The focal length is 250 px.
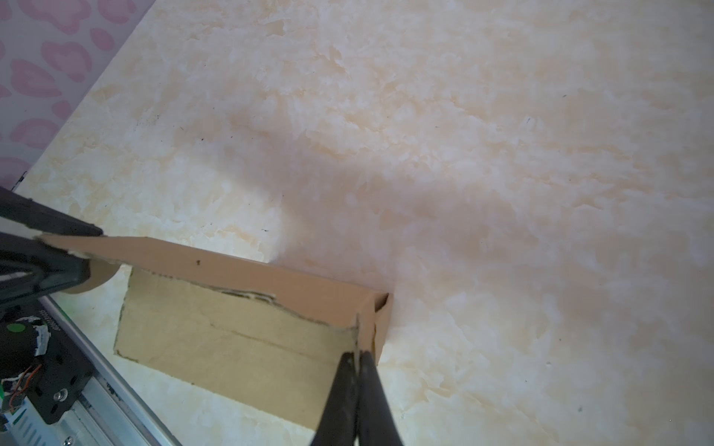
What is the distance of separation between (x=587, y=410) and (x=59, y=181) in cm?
73.2

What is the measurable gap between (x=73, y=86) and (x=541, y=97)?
2.580 feet

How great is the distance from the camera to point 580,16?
0.989 feet

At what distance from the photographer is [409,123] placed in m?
0.311

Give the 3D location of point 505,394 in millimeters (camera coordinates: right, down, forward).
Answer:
(141, 150, 234)

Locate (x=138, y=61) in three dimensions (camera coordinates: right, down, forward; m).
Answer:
(-0.369, -0.259, 0.425)

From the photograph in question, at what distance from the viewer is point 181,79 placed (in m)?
0.397

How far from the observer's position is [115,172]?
0.380 meters

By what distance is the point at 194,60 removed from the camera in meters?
0.401

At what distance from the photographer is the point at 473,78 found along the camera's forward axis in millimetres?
309

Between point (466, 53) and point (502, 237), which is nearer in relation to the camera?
point (502, 237)

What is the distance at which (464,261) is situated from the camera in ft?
0.872

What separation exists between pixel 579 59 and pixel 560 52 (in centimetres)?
2.1

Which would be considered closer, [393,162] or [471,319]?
[471,319]

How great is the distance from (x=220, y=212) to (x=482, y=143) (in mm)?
336

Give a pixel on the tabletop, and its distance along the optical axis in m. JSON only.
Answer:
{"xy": [482, 154], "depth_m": 0.286}

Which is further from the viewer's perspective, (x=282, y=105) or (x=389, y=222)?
(x=282, y=105)

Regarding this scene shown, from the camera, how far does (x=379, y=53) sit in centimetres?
34.1

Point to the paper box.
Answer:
(239, 339)
